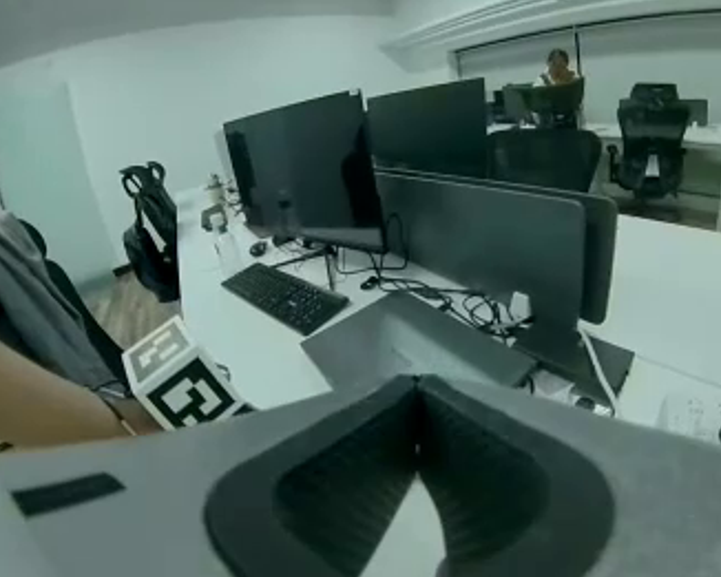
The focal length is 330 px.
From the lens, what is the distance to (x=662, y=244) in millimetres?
667

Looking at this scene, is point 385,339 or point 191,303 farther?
point 191,303

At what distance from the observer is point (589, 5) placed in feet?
6.38

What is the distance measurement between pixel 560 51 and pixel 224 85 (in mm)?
3645

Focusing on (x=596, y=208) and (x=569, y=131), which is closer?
(x=596, y=208)

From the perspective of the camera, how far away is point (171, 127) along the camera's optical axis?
331.7 centimetres

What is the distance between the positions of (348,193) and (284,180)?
249mm

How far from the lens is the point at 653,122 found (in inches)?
61.49

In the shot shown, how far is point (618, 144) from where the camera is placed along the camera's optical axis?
6.900 feet

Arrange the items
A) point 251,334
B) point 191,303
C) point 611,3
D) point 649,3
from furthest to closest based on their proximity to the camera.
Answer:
1. point 611,3
2. point 649,3
3. point 191,303
4. point 251,334

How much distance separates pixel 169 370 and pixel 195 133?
161.14 inches

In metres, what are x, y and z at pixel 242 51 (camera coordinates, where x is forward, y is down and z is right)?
(3.345, -2.762, -1.553)

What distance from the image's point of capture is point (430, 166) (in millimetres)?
930

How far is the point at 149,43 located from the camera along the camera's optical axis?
2.85 metres

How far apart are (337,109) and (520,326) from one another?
0.58 meters

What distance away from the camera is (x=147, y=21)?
2729 millimetres

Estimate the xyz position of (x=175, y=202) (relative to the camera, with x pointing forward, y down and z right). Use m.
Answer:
(2.663, -0.669, -1.596)

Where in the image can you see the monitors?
(478, 219)
